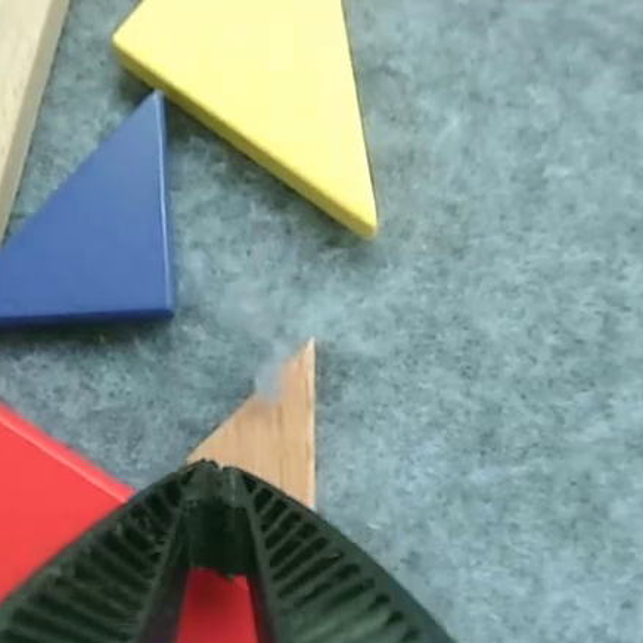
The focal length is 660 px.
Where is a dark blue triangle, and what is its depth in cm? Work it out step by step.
Position in the image: (90, 257)
Edge pixels: (43, 205), (157, 316)
Size in the image = sqrt((157 - 43)^2 + (316 - 205)^2) = 159 px
Physical size ≈ 3.2 cm
Depth = focal length * physical size / size in the image = 660 * 3.2 / 159 = 13.3 cm
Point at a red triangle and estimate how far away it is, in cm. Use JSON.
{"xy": [31, 494], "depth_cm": 12.6}
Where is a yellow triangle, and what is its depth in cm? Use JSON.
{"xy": [261, 70], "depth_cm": 13.6}
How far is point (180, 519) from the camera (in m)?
0.106
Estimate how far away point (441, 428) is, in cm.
13.7
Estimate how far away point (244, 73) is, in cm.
13.6
